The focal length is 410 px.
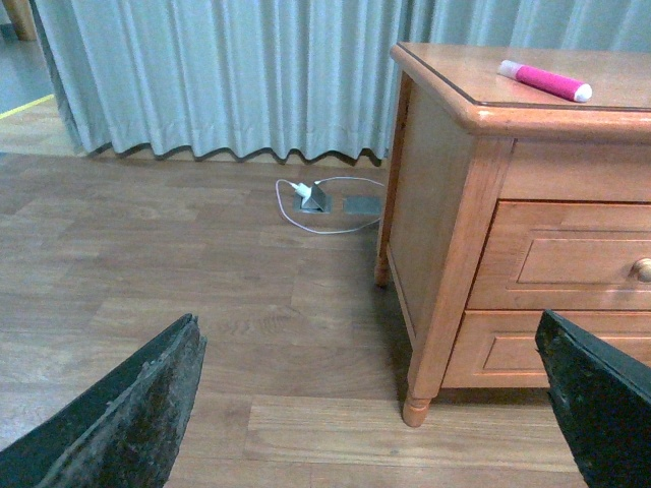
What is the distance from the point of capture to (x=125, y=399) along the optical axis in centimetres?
6.9

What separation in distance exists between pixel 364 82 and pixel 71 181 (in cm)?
103.4

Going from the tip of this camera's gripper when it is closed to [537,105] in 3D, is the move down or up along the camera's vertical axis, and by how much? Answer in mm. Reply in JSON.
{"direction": "up", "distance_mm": 148}

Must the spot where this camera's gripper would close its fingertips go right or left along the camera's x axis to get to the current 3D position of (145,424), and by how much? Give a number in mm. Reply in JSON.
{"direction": "left", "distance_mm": 43}

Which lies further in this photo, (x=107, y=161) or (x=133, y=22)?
(x=107, y=161)

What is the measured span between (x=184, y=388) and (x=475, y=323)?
18.76 inches

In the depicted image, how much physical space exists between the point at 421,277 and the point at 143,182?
111.8 centimetres

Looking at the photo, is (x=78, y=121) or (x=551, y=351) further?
(x=78, y=121)

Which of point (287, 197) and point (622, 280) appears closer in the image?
point (622, 280)

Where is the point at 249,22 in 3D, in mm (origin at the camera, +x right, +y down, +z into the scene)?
(-234, -707, 1255)

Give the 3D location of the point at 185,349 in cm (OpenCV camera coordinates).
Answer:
(-3.1, 2.2, 9.0)

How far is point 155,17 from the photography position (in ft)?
4.110

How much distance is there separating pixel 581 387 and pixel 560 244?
1.358ft

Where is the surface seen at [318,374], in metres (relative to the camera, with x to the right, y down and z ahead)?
(-0.011, 0.229, 0.744)

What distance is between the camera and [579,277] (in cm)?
46.8

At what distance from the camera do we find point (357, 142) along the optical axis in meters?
1.483

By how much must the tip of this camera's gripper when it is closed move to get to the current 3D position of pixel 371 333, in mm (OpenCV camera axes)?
(88, 152, 735)

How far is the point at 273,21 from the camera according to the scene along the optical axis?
49.43 inches

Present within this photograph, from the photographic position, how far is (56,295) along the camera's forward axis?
89.7cm

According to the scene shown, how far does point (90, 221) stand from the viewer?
1.144 meters

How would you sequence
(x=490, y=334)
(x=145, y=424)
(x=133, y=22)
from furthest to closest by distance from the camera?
(x=133, y=22)
(x=490, y=334)
(x=145, y=424)

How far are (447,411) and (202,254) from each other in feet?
2.231

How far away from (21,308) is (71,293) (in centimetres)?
9.6

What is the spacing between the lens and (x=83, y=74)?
53.51 inches

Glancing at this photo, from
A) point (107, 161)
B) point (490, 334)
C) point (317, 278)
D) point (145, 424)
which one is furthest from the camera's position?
point (107, 161)

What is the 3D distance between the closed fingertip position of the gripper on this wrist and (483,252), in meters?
0.381

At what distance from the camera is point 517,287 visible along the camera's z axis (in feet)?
1.553
